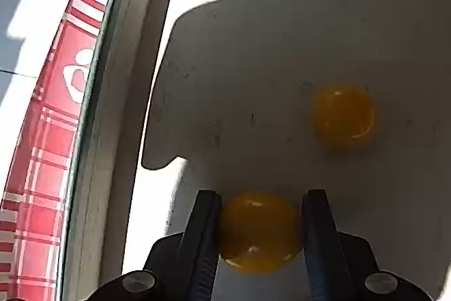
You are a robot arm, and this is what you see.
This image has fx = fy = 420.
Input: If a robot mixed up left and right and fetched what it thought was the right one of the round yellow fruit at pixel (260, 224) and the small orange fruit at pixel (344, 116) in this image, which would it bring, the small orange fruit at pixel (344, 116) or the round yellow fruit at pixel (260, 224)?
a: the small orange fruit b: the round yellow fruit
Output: b
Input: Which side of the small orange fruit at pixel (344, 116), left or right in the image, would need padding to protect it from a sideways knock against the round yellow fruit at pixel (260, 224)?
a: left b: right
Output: a
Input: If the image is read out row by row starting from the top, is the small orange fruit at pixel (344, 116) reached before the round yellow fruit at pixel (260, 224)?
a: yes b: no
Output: a
